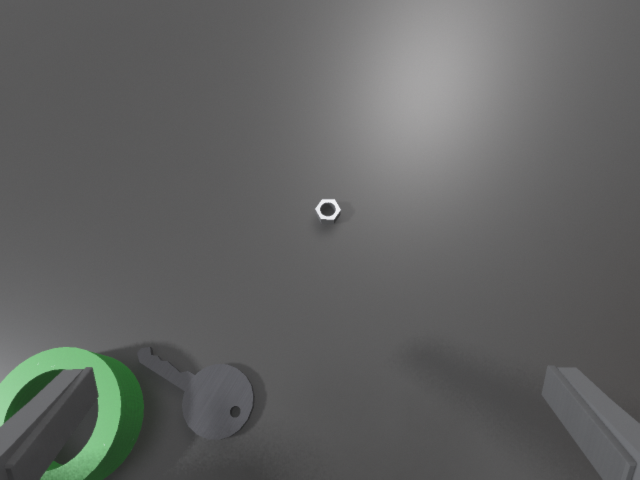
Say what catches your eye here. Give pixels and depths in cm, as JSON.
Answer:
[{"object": "key", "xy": [208, 395], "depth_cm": 16.1}, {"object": "nut", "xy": [328, 205], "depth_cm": 19.2}]

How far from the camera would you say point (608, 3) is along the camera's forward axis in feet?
0.777

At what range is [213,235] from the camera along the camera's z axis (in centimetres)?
19.1

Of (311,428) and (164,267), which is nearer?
(311,428)

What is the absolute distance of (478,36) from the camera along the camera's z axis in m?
0.231

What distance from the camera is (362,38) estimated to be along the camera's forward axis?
0.765ft

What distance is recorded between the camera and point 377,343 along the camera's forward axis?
0.170 metres

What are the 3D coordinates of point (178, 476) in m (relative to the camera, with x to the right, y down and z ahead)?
(-0.051, 0.085, 0.154)

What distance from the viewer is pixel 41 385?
15.8cm

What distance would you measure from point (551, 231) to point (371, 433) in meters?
0.113

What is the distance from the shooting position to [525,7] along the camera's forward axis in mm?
238

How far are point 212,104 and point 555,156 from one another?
167 millimetres

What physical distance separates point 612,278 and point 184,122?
20.5 cm

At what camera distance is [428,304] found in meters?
0.176

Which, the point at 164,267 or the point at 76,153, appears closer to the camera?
the point at 164,267

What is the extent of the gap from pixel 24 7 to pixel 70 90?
0.246 ft

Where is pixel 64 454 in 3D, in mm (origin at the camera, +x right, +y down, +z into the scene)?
(-94, 79, 158)

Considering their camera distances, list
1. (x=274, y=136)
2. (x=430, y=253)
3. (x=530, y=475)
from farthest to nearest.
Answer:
1. (x=274, y=136)
2. (x=430, y=253)
3. (x=530, y=475)
